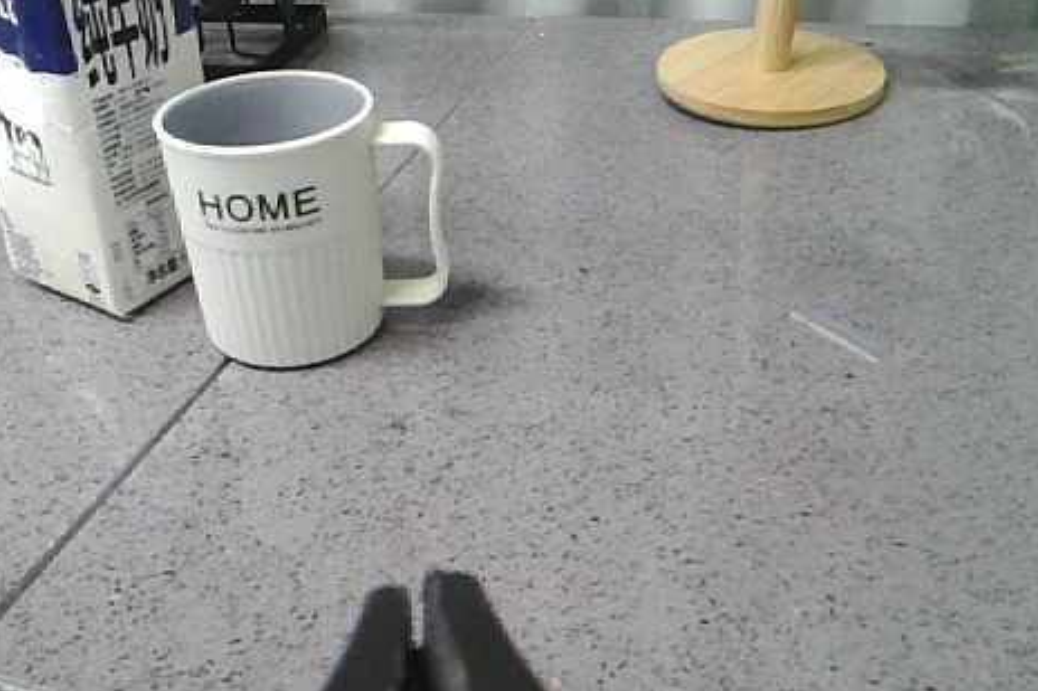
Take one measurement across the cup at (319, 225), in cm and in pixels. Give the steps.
Physical size ≈ 11.3 cm
Endpoints: (279, 71), (351, 348)
Apparent size = √((351 − 279)² + (348 − 71)²) = 286 px
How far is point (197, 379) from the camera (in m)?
0.433
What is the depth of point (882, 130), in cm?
57.6
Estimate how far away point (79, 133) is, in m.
0.428
